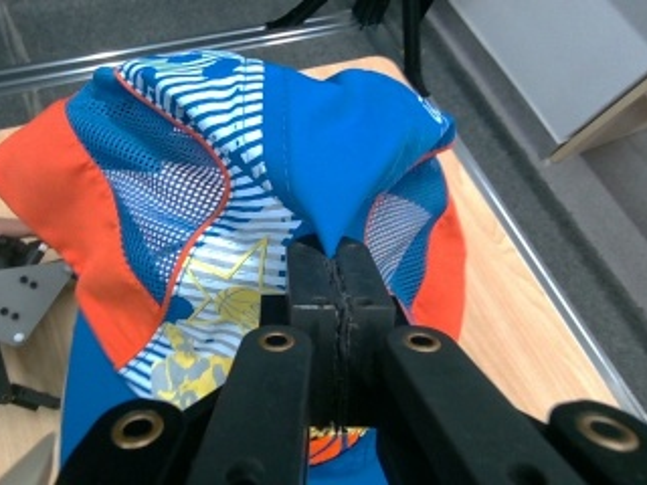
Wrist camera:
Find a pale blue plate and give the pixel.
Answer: I can't see the pale blue plate here.
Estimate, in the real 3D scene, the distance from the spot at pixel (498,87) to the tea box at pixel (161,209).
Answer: I can't tell, because I don't see any tea box.
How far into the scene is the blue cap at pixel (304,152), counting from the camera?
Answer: I'd estimate 0.12 meters.
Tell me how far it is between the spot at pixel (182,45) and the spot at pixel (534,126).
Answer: They're about 1.16 meters apart.
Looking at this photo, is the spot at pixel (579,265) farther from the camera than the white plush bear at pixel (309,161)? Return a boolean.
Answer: The camera can't see the white plush bear from here.
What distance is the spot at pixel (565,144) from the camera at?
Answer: 1.46 meters or so.
